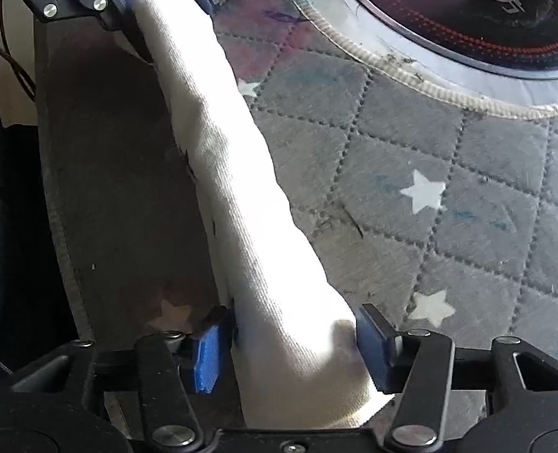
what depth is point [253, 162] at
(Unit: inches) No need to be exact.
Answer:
Roughly 6 inches from the viewpoint.
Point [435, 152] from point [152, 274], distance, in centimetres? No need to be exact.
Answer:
roughly 17 centimetres
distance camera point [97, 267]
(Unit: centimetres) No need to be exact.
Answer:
Depth: 21 centimetres.
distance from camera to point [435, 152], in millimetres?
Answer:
It's about 215 millimetres away.
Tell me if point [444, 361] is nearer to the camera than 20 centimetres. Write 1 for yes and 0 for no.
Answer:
1
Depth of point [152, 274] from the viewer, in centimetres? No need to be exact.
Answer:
Around 20 centimetres.
